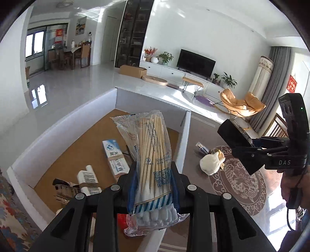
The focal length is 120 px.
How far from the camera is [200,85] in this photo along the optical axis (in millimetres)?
2285

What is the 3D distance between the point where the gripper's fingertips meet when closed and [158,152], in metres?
0.020

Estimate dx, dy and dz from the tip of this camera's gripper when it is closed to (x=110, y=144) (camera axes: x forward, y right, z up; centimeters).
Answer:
(18.8, -11.7, 0.7)

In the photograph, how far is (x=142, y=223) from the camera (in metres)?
0.082

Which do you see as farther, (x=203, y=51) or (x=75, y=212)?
(x=203, y=51)

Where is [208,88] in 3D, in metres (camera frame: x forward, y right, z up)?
(2.520, 1.386, 1.104)

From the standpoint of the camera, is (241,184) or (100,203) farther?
(241,184)

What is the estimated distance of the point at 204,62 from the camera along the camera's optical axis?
7.499 feet

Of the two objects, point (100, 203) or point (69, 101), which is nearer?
point (100, 203)

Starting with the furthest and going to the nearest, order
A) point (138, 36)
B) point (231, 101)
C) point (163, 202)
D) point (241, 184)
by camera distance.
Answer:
point (138, 36)
point (231, 101)
point (241, 184)
point (163, 202)

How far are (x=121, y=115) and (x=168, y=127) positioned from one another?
0.653ft

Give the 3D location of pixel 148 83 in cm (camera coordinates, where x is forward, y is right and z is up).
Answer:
(251.7, -6.8, 115.2)

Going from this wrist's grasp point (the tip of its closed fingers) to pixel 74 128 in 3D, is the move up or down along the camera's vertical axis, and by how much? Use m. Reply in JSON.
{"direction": "up", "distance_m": 0.053}

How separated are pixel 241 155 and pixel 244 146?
18mm

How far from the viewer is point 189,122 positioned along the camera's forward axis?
35.2cm

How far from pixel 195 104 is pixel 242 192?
207.1 cm

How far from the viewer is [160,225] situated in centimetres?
8.3

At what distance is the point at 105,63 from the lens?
3729 mm

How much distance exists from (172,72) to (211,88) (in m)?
1.031

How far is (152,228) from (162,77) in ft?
10.141

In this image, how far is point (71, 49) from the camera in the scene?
7.884 ft

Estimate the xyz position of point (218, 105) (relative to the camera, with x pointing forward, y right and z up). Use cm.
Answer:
(224.1, 143.5, 62.1)

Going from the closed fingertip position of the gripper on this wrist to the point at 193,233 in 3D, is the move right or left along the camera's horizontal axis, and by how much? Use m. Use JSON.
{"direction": "right", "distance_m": 0.021}

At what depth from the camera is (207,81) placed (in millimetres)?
2439

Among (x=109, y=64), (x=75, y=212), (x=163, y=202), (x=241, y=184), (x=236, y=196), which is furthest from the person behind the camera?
(x=109, y=64)

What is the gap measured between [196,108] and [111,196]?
2145mm

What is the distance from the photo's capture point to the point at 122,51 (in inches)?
106.69
